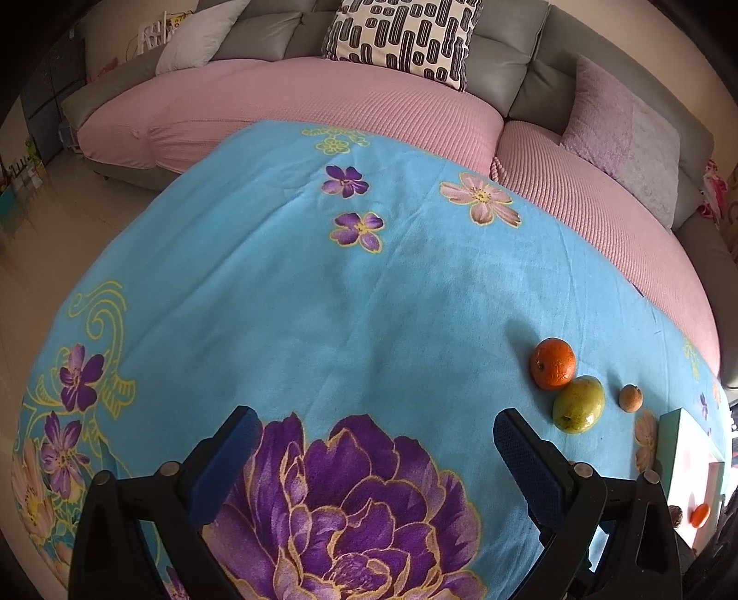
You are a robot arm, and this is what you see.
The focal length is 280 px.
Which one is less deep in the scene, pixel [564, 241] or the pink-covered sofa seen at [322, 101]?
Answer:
Going with pixel [564, 241].
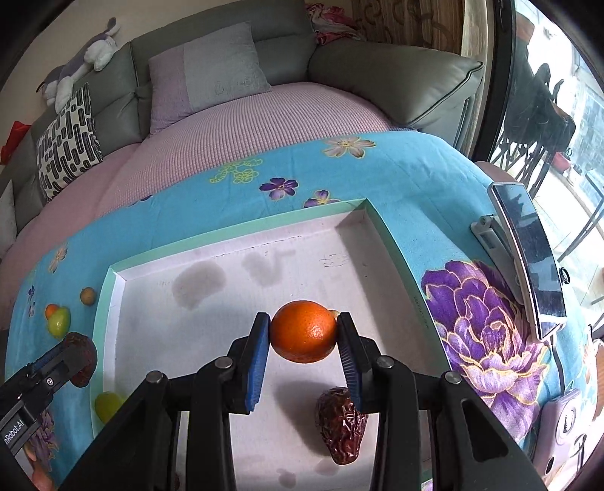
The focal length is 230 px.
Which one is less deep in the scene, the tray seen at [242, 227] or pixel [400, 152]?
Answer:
Going with the tray seen at [242, 227].
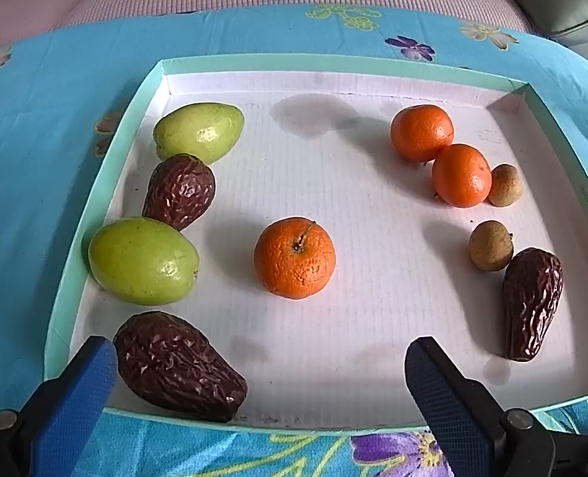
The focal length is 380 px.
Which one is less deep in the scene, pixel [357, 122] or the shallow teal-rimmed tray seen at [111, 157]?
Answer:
Going with the shallow teal-rimmed tray seen at [111, 157].
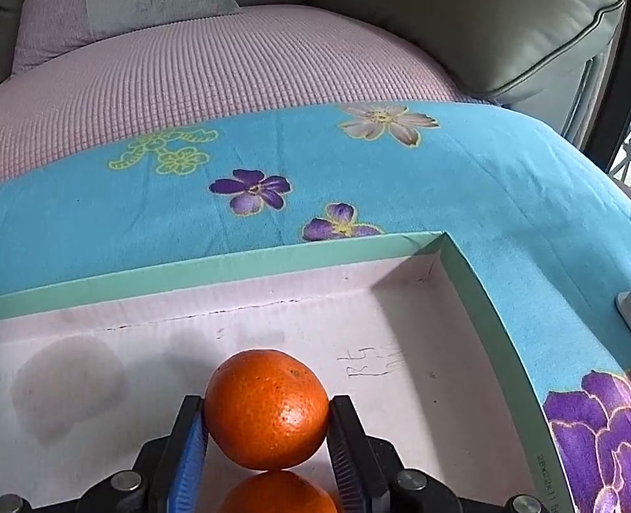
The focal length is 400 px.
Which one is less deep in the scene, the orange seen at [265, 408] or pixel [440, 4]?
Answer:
Going with the orange seen at [265, 408].
